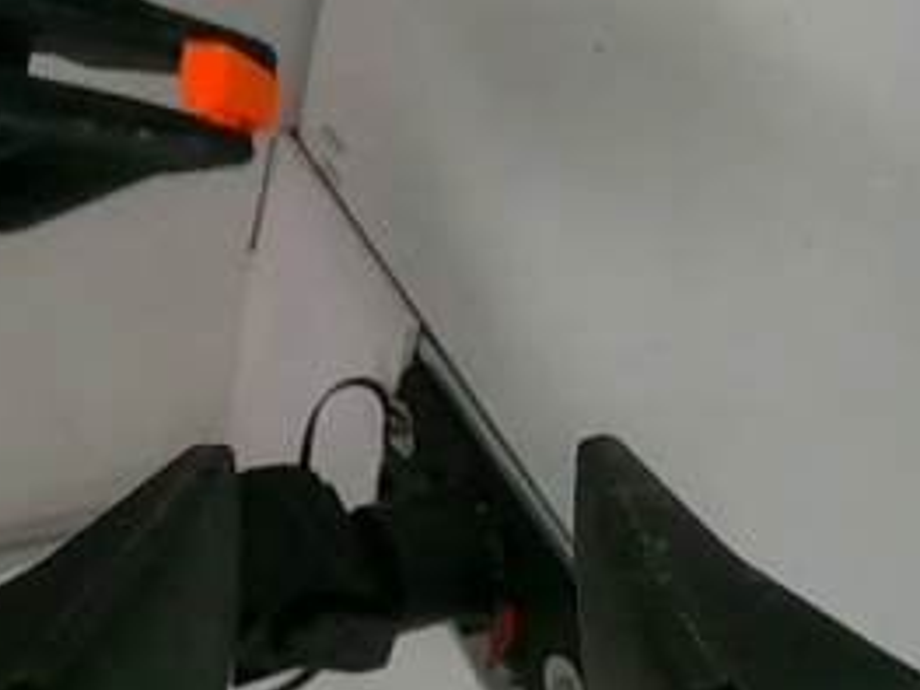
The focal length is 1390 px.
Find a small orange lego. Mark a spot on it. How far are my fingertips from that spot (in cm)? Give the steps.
Where the fingertips would meet: pixel (406, 466), depth ≈ 14.9 cm
Small orange lego: pixel (225, 85), depth ≈ 23.2 cm
Forward = object depth − fingertip depth = 23.2 − 14.9 = 8.3 cm
Right of the fingertips ≈ -3.3 cm
Down from the fingertips ≈ -5.3 cm
Straight-line distance = √(forward² + right² + down²) = √(8.3² + (-3.3)² + (-5.3)²) = 10.4 cm
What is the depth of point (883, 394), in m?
0.430
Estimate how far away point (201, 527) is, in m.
0.119
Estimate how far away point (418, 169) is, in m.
0.691
